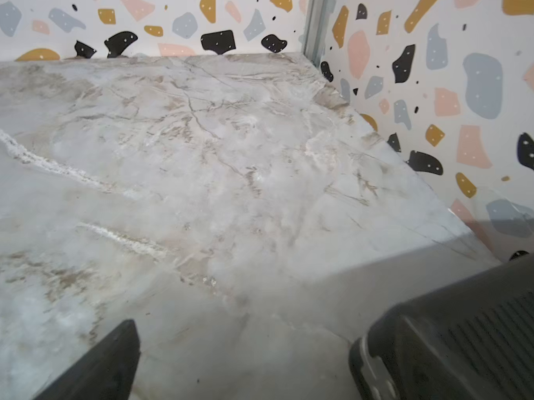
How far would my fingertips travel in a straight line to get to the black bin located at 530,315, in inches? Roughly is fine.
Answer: 4
